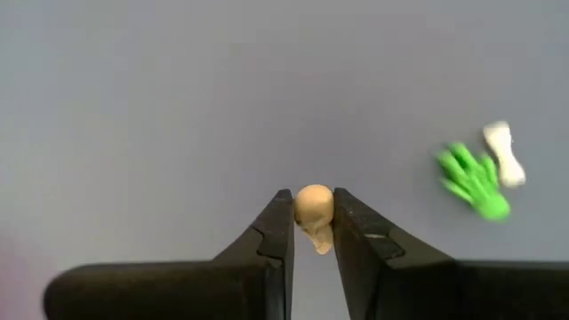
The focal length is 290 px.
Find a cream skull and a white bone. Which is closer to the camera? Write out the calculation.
Cream skull: pixel (315, 196), depth ≈ 9.2 cm
White bone: pixel (496, 130), depth ≈ 12.2 cm
Comparison: 9.2 < 12.2
Closer: cream skull
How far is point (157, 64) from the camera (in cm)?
12.3
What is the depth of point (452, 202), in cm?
12.9
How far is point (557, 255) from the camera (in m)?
0.131
